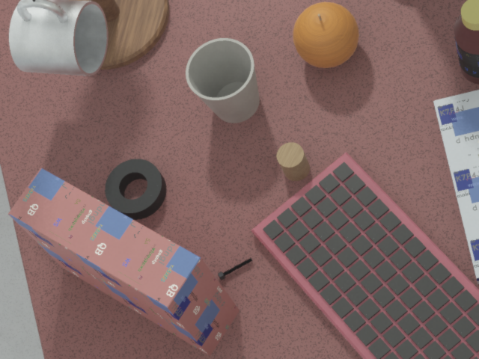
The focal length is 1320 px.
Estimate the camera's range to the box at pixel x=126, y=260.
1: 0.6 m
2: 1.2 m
2

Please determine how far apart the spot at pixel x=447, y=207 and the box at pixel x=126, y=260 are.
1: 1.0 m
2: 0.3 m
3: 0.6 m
2

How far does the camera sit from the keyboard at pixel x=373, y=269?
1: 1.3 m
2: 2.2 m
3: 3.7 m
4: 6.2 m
1

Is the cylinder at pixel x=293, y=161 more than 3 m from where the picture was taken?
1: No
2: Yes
1

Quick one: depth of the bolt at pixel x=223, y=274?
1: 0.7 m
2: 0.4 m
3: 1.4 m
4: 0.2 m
3

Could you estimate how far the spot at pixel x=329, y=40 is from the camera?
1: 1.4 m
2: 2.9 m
1

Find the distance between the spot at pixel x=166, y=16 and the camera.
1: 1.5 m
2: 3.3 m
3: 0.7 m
1

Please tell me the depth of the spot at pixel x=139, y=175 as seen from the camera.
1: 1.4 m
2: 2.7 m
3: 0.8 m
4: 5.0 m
1

